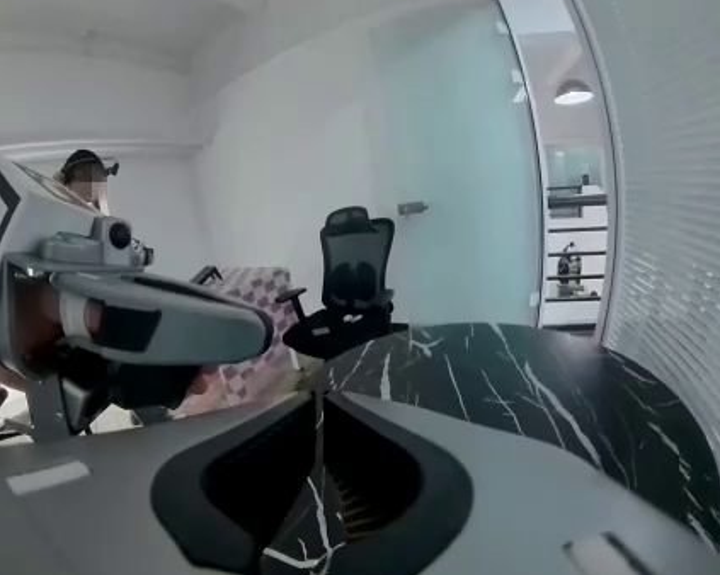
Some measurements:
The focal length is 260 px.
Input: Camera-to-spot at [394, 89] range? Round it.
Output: 1.5 m
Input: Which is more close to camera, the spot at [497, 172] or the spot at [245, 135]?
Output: the spot at [497, 172]
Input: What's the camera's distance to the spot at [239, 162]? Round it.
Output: 2.1 m
